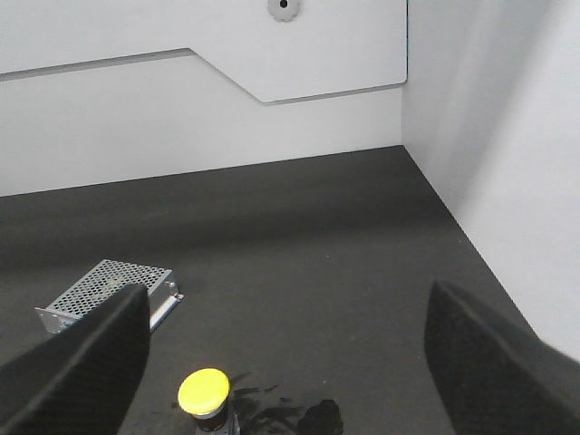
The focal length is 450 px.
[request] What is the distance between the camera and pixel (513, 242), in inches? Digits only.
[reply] 18.3
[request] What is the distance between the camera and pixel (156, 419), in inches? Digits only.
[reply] 16.3
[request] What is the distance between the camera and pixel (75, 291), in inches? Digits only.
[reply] 21.1
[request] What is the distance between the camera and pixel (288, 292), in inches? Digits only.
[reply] 21.3
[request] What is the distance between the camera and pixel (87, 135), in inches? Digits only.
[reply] 33.9
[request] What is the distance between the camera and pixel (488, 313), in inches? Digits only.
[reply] 3.9
